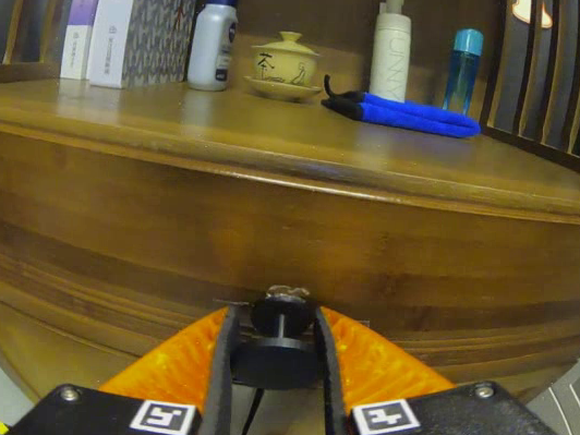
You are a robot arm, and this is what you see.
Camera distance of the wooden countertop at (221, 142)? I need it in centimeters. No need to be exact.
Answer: The camera is 14 centimeters from the wooden countertop at (221, 142).
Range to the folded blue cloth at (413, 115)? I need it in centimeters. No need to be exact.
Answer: 31 centimeters, roughly.
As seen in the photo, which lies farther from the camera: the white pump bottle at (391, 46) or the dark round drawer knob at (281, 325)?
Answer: The farther one is the white pump bottle.
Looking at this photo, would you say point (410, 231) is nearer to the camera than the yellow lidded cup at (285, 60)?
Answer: Yes
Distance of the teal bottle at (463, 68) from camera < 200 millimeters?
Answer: No
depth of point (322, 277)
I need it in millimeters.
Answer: 159 millimeters.
